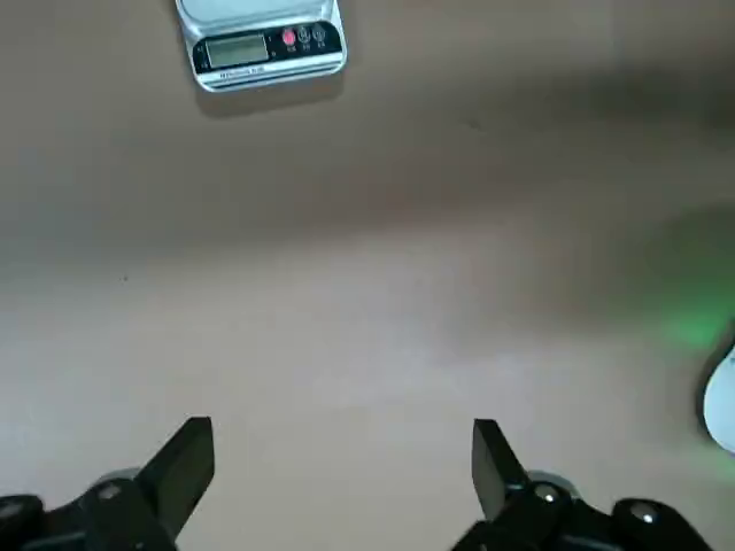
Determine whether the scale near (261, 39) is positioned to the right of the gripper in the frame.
No
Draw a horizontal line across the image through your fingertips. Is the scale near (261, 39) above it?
Yes
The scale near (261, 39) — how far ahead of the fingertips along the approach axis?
0.295 m
